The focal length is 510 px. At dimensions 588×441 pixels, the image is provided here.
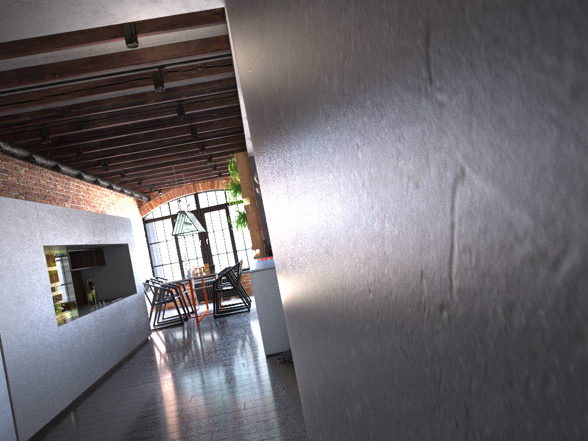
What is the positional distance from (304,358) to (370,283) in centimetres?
99

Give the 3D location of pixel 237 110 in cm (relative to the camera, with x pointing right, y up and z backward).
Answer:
(-67, 134, -601)

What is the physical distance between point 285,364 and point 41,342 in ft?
6.54

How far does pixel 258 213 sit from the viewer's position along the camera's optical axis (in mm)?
8002

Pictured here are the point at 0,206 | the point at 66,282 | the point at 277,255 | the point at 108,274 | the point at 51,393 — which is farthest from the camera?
the point at 108,274

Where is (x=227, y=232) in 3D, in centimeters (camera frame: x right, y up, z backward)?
(-627, -80, -4815)

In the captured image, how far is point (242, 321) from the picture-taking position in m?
7.36

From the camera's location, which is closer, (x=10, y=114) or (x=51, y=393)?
(x=51, y=393)

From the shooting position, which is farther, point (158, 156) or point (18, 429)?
point (158, 156)

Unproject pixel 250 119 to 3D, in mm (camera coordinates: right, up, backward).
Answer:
(-171, 413, -2010)

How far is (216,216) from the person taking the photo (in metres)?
48.0

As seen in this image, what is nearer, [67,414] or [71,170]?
[67,414]

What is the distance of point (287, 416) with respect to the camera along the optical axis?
3.17m

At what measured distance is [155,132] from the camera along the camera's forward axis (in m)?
6.45

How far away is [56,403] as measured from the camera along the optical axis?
162 inches

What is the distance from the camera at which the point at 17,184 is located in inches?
225

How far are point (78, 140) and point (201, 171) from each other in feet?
13.9

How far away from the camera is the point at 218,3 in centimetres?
277

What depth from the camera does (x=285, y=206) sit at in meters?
0.81

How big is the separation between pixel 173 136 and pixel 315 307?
6.20 metres

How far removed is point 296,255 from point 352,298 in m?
0.46

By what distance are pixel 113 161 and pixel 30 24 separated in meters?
4.98

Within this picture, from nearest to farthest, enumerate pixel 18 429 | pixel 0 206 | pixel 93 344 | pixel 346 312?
1. pixel 346 312
2. pixel 18 429
3. pixel 0 206
4. pixel 93 344
